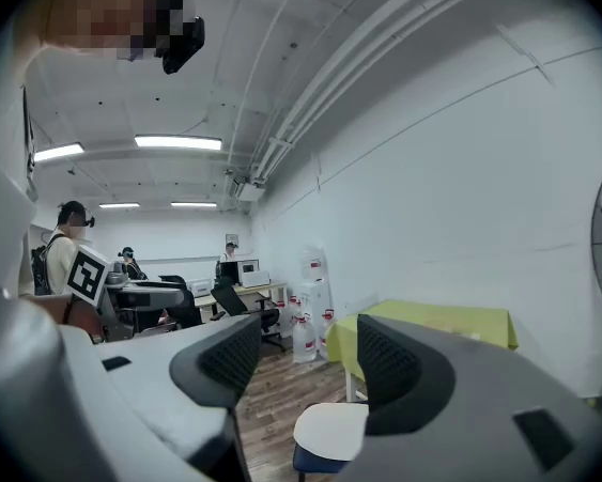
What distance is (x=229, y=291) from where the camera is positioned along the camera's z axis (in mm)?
2395

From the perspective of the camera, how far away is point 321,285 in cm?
213.6

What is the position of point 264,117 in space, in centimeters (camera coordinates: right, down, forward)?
(-67.4, -228.2, 251.4)

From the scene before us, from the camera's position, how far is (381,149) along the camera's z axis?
1324 mm

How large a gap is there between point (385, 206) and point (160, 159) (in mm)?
4659

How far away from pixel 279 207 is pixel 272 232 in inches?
30.82

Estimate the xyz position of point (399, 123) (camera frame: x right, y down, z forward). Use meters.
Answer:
(0.870, -1.048, 1.113)

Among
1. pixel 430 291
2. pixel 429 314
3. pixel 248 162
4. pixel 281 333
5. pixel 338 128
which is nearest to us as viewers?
pixel 429 314

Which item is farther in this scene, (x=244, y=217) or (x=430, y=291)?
(x=244, y=217)

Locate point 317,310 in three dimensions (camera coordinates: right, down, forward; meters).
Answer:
(0.210, 0.920, 2.031)

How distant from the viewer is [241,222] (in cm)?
662.5

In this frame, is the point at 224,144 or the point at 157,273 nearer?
the point at 224,144

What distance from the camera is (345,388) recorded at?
1.180m

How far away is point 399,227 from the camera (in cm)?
125.1

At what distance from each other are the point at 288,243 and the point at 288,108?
2510 millimetres

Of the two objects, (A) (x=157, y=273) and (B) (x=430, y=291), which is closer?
(B) (x=430, y=291)

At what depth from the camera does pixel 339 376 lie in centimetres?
136.4

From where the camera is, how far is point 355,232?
170.7 centimetres

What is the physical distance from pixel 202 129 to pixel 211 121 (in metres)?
0.300

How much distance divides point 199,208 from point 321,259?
5866 millimetres

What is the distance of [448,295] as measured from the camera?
88.5 centimetres

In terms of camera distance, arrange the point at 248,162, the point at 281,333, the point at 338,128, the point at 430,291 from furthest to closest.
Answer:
1. the point at 248,162
2. the point at 281,333
3. the point at 338,128
4. the point at 430,291

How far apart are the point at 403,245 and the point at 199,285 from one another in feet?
9.135
